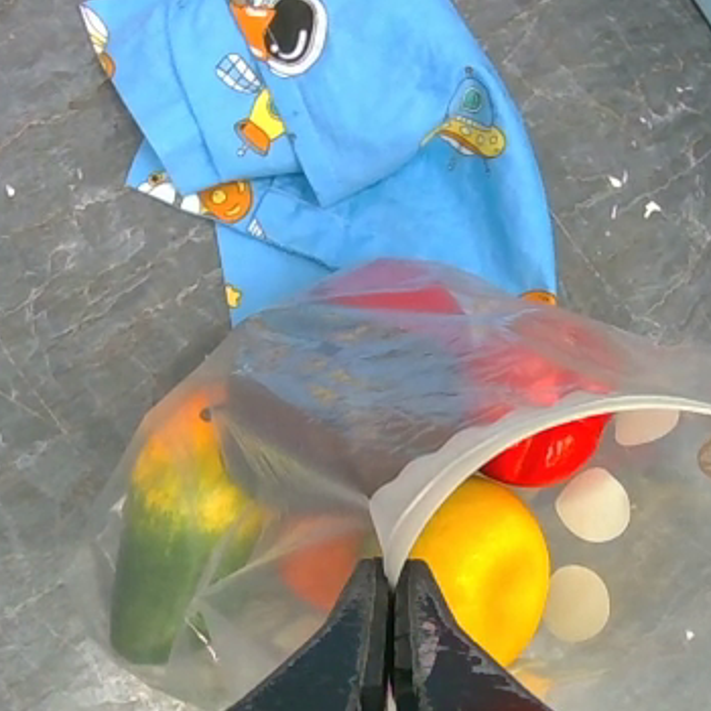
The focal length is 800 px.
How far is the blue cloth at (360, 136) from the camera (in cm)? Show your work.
Real size ≈ 18.6 cm
Endpoints: (138, 157), (520, 122)
Size in pixels = sqrt((520 - 138)^2 + (157 - 122)^2) = 384 px
Depth = focal length * real size / size in pixels = 800 * 18.6 / 384 = 38.8 cm
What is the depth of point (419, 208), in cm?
40.7
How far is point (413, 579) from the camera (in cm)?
13.0
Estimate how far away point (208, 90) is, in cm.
37.1
